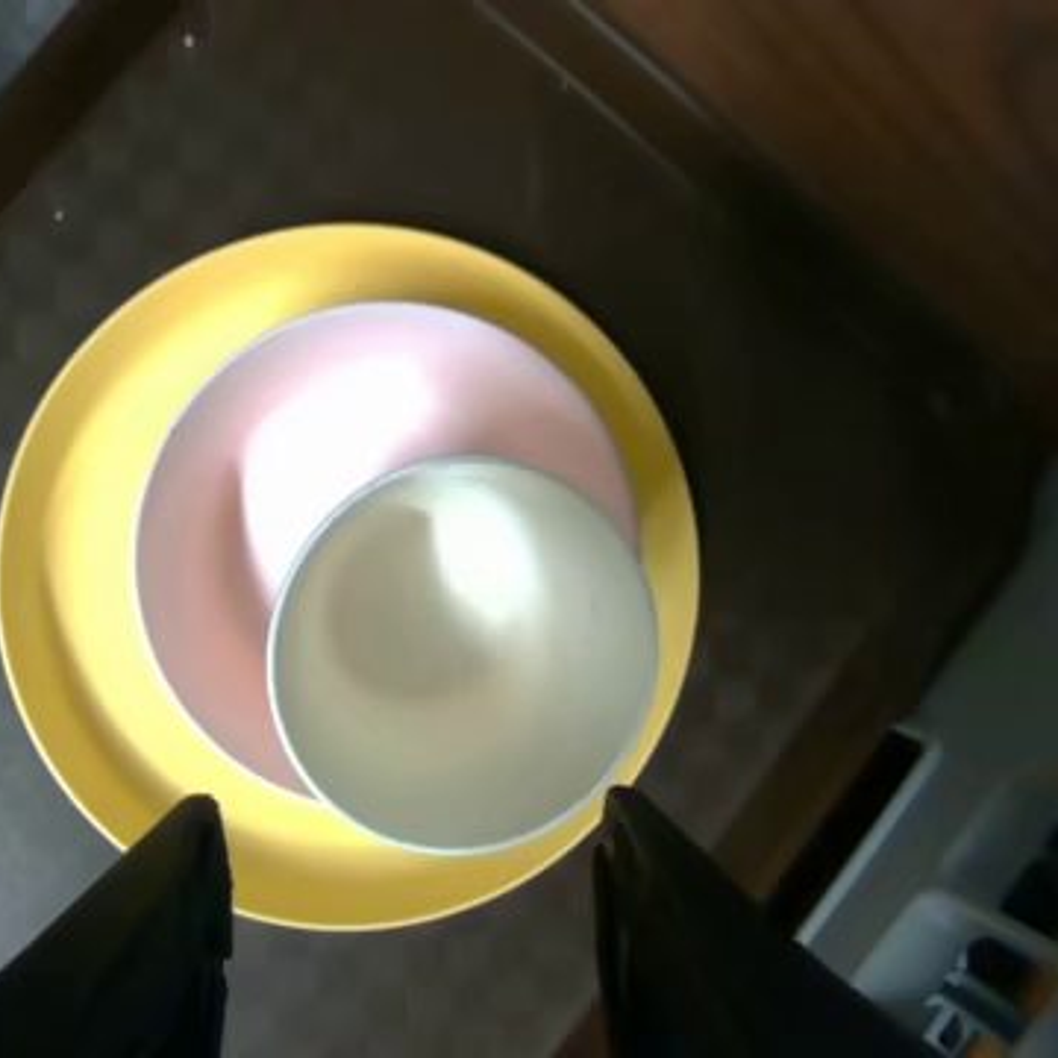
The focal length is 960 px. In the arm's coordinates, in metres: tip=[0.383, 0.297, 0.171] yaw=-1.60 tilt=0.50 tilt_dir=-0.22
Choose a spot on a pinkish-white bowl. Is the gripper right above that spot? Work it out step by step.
Pinkish-white bowl: at (286, 468)
Where the gripper would land: (330, 685)
Gap right in the image ≈ -0.014 m
Gap up in the image ≈ 0.060 m
Image right, in the arm's axes = (cos(yaw), sin(yaw)) = (cos(-1.60), sin(-1.60)) = (-0.029, -1.000)
Image up, in the arm's axes = (-sin(yaw), cos(yaw)) = (1.000, -0.029)
Move = gap right * image right + gap up * image up = -0.014 * (-0.029, -1.000) + 0.060 * (1.000, -0.029) = (0.060, 0.012) m
New position = tip + move = (0.383, 0.297) + (0.060, 0.012) = (0.443, 0.309) m
Length of the move = sqrt(0.060^2 + 0.012^2) = 0.061 m
Lined up (within 0.02 m)? 0.061 >= 0.02, so no
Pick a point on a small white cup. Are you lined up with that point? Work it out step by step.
Small white cup: at (462, 648)
Where the gripper would land: (330, 685)
Gap right in the image ≈ 0.034 m
Gap up in the image ≈ 0.012 m
Image right, in the arm's axes = (cos(yaw), sin(yaw)) = (cos(-1.60), sin(-1.60)) = (-0.029, -1.000)
Image up, in the arm's axes = (-sin(yaw), cos(yaw)) = (1.000, -0.029)
Move = gap right * image right + gap up * image up = 0.034 * (-0.029, -1.000) + 0.012 * (1.000, -0.029) = (0.011, -0.034) m
New position = tip + move = (0.383, 0.297) + (0.011, -0.034) = (0.394, 0.263) m
Length of the move = sqrt(0.011^2 + (-0.034)^2) = 0.036 m
Lined up (within 0.02 m)? 0.036 >= 0.02, so no
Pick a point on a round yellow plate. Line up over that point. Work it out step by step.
Round yellow plate: at (77, 677)
Where the gripper would land: (330, 685)
Gap right in the image ≈ -0.069 m
Gap up in the image ≈ 0.003 m
Image right, in the arm's axes = (cos(yaw), sin(yaw)) = (cos(-1.60), sin(-1.60)) = (-0.029, -1.000)
Image up, in the arm's axes = (-sin(yaw), cos(yaw)) = (1.000, -0.029)
Move = gap right * image right + gap up * image up = -0.069 * (-0.029, -1.000) + 0.003 * (1.000, -0.029) = (0.005, 0.069) m
New position = tip + move = (0.383, 0.297) + (0.005, 0.069) = (0.388, 0.366) m
Length of the move = sqrt(0.005^2 + 0.069^2) = 0.069 m
Lined up to begin with (within 0.02 m)? 0.069 >= 0.02, so no
